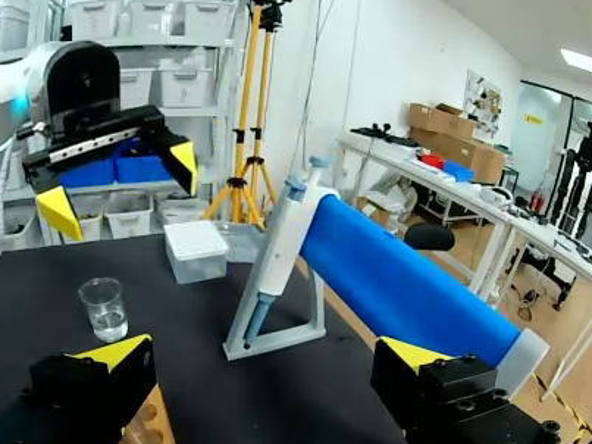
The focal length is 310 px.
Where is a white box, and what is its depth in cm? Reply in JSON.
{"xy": [196, 249], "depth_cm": 57.1}
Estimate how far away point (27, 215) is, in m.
1.623
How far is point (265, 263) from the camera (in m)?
0.310
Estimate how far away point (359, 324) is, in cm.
159.9
